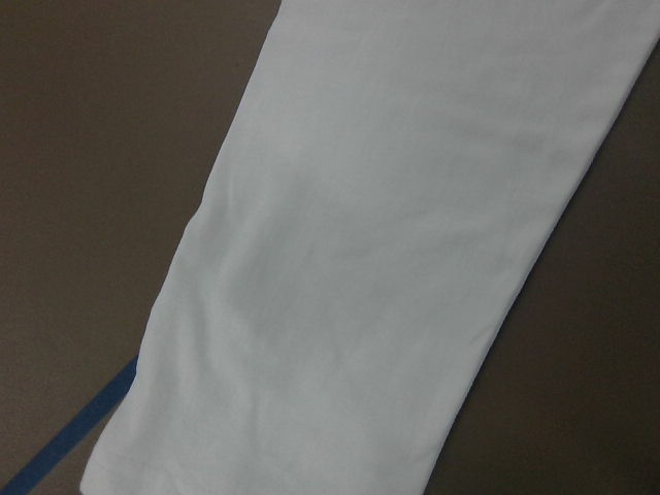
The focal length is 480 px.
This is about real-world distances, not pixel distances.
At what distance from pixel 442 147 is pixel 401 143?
1.9 cm

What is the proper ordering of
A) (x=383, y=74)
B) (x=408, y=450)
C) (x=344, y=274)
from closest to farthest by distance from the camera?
(x=408, y=450)
(x=344, y=274)
(x=383, y=74)

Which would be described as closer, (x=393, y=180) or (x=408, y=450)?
(x=408, y=450)

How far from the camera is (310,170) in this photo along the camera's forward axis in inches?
8.82

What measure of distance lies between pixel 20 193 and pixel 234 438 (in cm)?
16.8

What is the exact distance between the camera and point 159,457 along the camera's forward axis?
0.653 feet

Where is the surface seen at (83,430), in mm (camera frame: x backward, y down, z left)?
(-208, 78, 108)

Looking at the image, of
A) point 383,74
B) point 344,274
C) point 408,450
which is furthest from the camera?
point 383,74

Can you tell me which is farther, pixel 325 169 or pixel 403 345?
pixel 325 169

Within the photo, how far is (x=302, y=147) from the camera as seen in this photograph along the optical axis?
0.748ft

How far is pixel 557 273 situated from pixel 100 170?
219 millimetres

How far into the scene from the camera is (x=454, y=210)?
0.208 m

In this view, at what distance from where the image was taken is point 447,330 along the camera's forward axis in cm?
19.6

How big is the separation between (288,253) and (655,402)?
0.508 feet

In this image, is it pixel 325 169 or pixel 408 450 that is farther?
pixel 325 169

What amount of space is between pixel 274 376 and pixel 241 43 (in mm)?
170

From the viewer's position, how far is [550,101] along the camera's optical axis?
0.707 ft

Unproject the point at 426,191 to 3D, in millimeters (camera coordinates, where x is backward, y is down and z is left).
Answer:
(-213, -26, -42)

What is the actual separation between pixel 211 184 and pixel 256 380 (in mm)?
95

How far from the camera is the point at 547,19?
22.7 centimetres

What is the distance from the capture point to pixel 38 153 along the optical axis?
0.251 metres

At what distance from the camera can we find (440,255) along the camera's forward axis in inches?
8.04

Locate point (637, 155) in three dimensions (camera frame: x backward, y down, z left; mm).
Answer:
(-203, -40, -131)
